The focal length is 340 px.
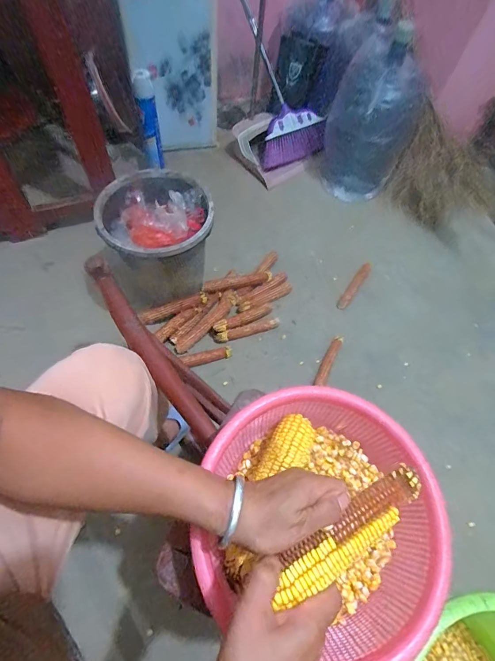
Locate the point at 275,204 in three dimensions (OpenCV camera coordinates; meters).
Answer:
(0.106, -0.484, 1.311)

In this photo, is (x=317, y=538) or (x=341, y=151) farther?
(x=341, y=151)

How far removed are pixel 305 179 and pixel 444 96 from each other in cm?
53.4

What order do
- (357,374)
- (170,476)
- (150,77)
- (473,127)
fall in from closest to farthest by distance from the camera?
(170,476) < (357,374) < (150,77) < (473,127)

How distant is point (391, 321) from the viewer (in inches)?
41.49

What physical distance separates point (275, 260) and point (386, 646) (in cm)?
93.4

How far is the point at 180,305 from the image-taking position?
3.095ft

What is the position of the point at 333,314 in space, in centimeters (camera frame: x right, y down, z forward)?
(26.6, -4.8, 105.3)

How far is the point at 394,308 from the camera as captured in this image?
1081 mm

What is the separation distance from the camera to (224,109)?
5.095 feet

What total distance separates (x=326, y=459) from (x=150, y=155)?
134.6 cm

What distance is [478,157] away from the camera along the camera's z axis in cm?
110.9

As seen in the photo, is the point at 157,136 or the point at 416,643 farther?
the point at 157,136

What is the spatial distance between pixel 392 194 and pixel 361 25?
659mm

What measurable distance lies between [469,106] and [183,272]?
1211 millimetres

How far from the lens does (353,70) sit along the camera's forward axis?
111.7 cm

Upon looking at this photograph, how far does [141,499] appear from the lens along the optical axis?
290 millimetres

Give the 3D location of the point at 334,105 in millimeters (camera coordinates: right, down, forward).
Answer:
(314, -814, 1238)

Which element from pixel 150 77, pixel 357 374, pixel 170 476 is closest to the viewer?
pixel 170 476

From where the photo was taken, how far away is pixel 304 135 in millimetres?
1415

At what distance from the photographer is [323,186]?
1.362m

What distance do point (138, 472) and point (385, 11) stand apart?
5.324ft
